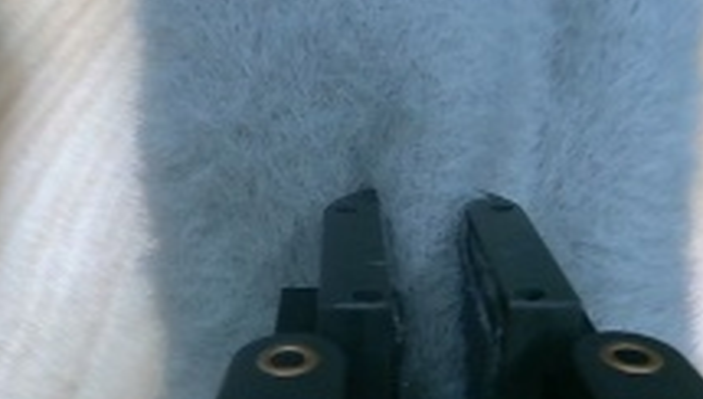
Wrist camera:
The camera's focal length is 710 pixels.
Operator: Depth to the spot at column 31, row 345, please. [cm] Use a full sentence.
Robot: The spot at column 31, row 345 sits 11.8 centimeters from the camera.
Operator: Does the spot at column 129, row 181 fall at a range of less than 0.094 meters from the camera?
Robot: No.
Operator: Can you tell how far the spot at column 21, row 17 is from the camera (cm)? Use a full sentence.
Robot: The range from the camera to the spot at column 21, row 17 is 14.2 centimeters.
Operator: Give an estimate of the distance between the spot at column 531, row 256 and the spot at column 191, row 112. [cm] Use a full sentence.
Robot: The spot at column 531, row 256 and the spot at column 191, row 112 sit about 6.5 centimeters from each other.
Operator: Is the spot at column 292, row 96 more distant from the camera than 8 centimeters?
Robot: Yes.
